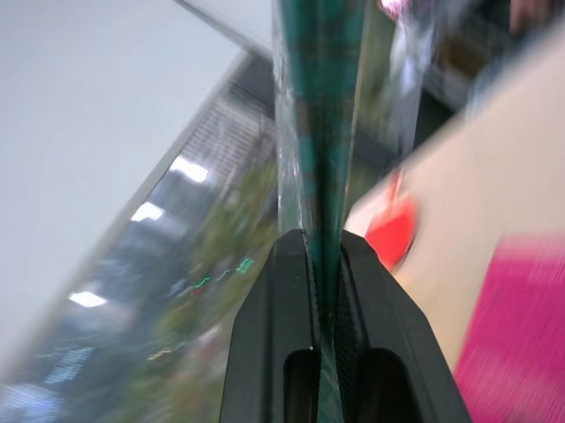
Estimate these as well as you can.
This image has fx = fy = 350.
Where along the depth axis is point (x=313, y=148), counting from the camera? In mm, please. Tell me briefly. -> Point (x=313, y=148) lies at roughly 69 mm from the camera.
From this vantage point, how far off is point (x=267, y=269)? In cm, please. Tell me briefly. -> Point (x=267, y=269) appears at a camera distance of 7.5 cm.
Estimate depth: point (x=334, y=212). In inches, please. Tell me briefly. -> The z-distance from the camera to point (x=334, y=212) is 2.9 in.
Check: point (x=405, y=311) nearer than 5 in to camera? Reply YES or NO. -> YES
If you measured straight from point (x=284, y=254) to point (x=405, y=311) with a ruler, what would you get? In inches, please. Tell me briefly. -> The segment joining point (x=284, y=254) and point (x=405, y=311) has a length of 1.1 in.
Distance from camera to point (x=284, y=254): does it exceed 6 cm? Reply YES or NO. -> YES
